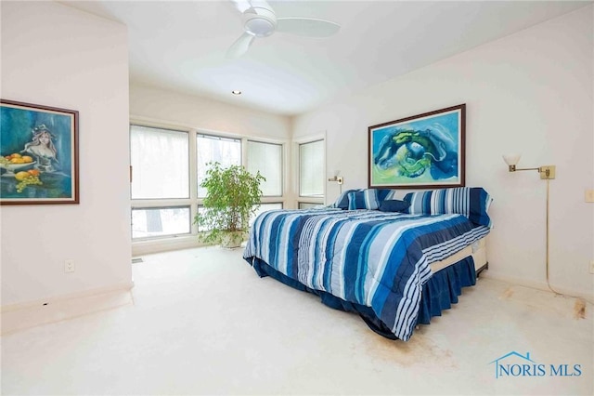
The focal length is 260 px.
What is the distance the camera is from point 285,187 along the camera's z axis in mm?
5559

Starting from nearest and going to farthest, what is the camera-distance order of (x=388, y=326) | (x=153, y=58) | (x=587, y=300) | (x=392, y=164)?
(x=388, y=326) < (x=587, y=300) < (x=153, y=58) < (x=392, y=164)

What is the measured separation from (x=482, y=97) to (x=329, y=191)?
100.0 inches

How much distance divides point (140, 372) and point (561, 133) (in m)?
3.72

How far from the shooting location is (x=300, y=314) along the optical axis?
6.76ft

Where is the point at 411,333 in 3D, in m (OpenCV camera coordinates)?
(0.70, 0.82, 1.61)

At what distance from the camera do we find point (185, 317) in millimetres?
1995

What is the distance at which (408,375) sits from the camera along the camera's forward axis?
138 cm

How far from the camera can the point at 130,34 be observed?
2.59 meters

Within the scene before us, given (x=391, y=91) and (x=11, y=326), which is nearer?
(x=11, y=326)

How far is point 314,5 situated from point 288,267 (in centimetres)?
227

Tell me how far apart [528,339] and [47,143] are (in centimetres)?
380

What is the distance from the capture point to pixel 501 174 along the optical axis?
2756mm

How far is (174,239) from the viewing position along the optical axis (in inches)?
165

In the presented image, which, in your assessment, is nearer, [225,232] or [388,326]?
[388,326]

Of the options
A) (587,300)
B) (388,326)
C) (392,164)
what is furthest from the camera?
(392,164)

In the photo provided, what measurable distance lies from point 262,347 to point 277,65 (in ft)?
9.88

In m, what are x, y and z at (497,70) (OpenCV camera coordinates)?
(2.09, -1.33, 2.74)

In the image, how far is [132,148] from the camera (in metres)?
3.85

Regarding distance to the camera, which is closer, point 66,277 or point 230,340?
point 230,340

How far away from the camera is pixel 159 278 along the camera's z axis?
286 cm

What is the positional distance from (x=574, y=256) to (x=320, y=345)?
247 centimetres

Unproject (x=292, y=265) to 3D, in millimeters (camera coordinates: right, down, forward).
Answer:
(-38, 614, 2402)
